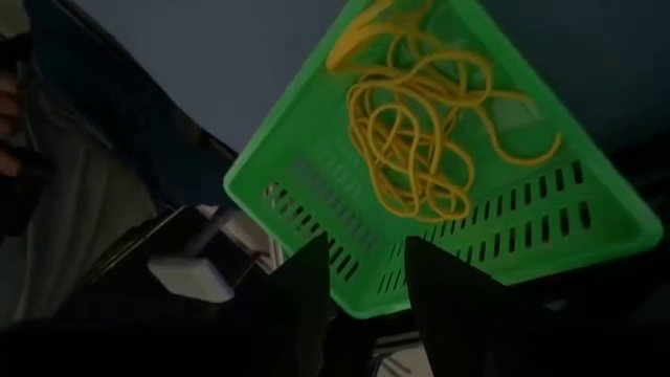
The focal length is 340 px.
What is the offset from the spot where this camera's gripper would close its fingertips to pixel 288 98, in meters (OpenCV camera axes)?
(-0.030, -0.054, 0.022)

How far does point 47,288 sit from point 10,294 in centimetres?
4.3

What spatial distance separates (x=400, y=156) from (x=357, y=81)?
0.142 feet

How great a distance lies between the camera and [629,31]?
0.117 m

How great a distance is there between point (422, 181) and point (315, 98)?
0.232 feet

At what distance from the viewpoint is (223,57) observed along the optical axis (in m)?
0.205

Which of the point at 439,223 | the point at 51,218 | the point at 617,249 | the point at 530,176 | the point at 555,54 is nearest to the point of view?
the point at 617,249

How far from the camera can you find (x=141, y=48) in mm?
233

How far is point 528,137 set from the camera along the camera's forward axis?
152 mm

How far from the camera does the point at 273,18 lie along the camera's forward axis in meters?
0.174

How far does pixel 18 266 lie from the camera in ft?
1.532

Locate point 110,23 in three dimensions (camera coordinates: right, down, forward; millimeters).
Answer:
(-156, -115, 231)

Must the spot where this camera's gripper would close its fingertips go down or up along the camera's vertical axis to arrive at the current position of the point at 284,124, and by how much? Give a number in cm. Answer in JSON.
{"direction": "up", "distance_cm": 4.8}

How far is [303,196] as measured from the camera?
0.691 ft

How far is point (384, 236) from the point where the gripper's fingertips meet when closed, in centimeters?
11.7

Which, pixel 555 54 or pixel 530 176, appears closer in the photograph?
pixel 555 54

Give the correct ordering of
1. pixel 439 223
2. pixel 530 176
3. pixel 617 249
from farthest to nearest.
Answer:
1. pixel 439 223
2. pixel 530 176
3. pixel 617 249

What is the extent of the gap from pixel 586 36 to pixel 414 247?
10.3 cm

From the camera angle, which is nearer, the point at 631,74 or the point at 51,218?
the point at 631,74

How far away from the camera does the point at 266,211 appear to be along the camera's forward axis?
0.196m

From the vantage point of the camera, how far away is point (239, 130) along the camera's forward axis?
240mm

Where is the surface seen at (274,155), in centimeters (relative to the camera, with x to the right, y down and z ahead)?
(-3.4, -1.9, 18.6)

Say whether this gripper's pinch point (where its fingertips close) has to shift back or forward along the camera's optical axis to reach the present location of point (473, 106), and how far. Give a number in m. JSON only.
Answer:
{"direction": "forward", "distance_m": 0.039}

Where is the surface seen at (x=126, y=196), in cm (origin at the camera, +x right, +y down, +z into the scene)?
(-38.5, 0.9, 61.4)

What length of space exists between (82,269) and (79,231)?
62 millimetres

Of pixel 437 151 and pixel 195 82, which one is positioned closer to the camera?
pixel 437 151

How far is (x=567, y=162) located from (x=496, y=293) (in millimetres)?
104
